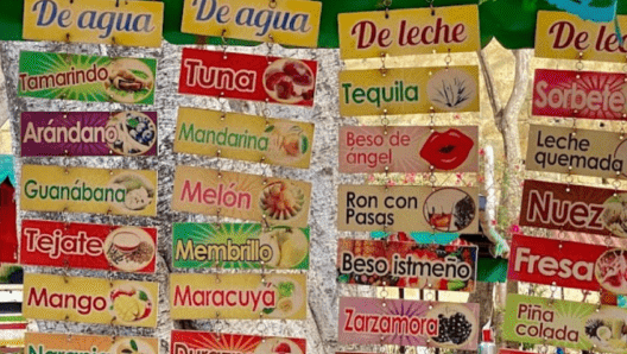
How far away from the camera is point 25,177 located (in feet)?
12.0

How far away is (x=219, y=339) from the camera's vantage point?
3.62 m

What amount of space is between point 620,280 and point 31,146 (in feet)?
5.98

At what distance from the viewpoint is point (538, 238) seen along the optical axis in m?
3.45

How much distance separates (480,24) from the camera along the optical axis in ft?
12.2

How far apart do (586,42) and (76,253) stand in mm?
1690

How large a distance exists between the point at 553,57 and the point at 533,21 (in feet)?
0.90

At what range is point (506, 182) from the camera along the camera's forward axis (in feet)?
58.7

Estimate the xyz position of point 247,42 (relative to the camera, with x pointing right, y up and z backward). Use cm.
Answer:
(-20, 42, -367)

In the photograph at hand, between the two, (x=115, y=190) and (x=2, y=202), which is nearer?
(x=115, y=190)

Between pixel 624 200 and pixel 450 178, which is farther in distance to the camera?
pixel 450 178

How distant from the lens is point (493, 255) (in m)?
11.5

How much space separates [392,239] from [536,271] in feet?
1.69

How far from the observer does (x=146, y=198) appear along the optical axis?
3.65 meters

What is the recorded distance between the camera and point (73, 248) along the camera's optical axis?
370 centimetres

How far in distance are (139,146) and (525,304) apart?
1268mm

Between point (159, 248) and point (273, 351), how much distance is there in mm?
1926

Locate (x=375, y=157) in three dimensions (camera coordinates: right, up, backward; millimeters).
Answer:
(190, 59, -3564)

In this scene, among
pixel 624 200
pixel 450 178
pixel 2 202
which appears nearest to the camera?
pixel 624 200

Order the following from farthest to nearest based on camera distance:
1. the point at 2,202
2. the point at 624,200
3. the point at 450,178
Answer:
the point at 450,178, the point at 2,202, the point at 624,200

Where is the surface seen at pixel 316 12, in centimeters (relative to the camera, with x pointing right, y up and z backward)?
(1, 48, -347)

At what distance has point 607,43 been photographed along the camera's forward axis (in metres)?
3.44

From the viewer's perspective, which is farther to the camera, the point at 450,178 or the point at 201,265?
the point at 450,178
